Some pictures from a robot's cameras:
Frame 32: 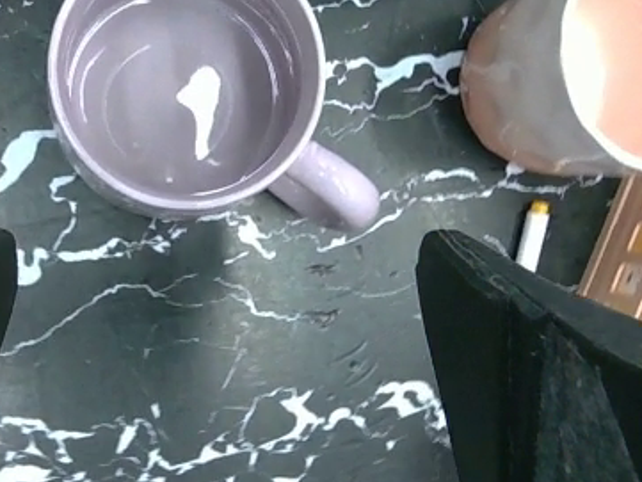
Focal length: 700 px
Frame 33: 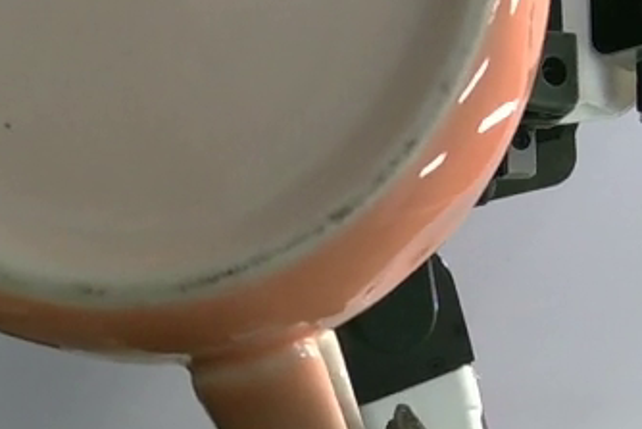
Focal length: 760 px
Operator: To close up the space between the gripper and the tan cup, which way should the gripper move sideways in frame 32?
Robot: right
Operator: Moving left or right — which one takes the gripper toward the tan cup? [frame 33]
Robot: left
